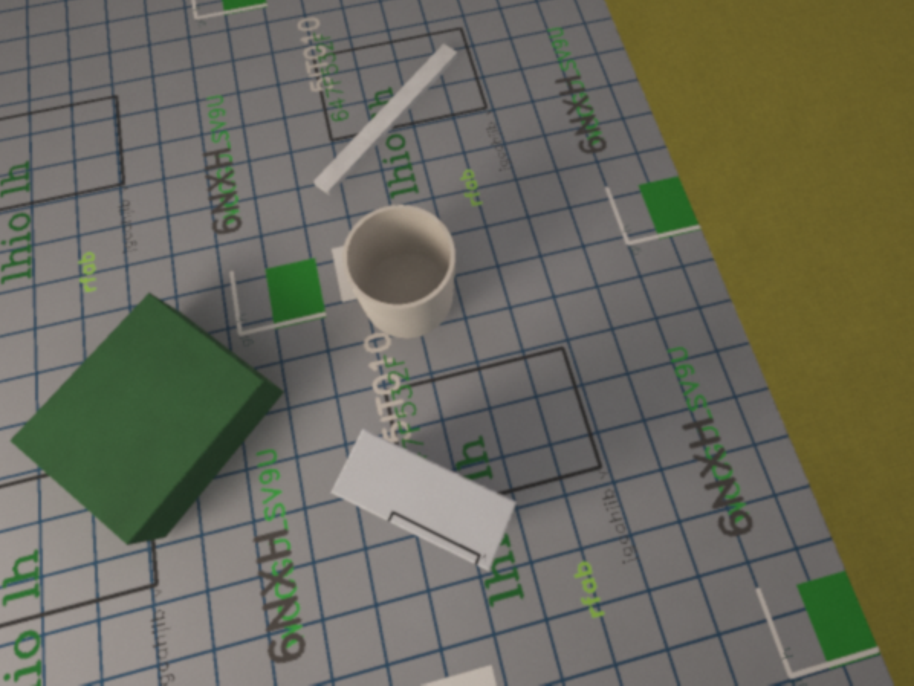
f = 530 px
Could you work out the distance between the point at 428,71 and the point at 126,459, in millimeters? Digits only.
385
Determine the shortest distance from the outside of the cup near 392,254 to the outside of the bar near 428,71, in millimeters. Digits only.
75
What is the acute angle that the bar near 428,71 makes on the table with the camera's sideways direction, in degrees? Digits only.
53
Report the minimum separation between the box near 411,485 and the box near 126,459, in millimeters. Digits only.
91
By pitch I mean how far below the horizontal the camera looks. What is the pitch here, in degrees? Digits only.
76
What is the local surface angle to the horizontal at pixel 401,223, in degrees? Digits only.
90
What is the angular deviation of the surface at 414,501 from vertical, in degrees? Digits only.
90
